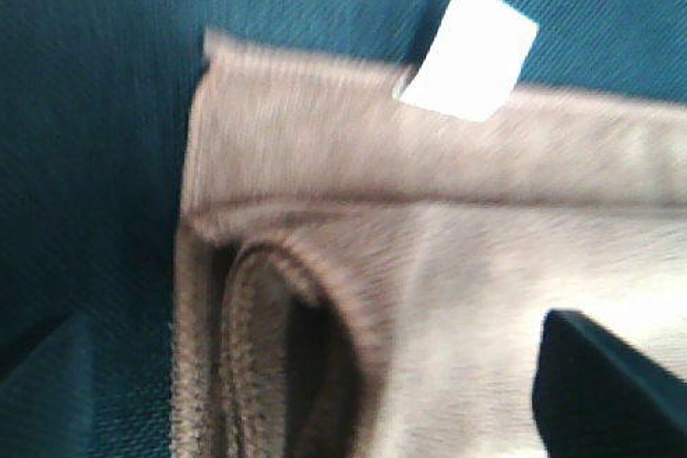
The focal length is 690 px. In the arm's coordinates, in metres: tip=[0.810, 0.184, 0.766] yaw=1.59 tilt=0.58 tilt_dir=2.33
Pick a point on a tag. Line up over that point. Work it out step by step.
Tag: pixel (469, 52)
Spot straight below the gripper: (237, 322)
Error right in the image ≈ 0.067 m
Error up in the image ≈ 0.069 m
Image right, in the arm's axes = (cos(yaw), sin(yaw)) = (cos(1.59), sin(1.59)) = (-0.019, 1.000)
Image up, in the arm's axes = (-sin(yaw), cos(yaw)) = (-1.000, -0.019)
Move = error right · image right + error up · image up = 0.067 · (-0.019, 1.000) + 0.069 · (-1.000, -0.019) = (-0.070, 0.066) m
Goal = tip + move = (0.810, 0.184) + (-0.070, 0.066) = (0.740, 0.250) m
Distance to move = √((-0.070)² + 0.066²) = 0.096 m
Lined up to begin with (within 0.02 m)? 0.096 ≥ 0.02, so no
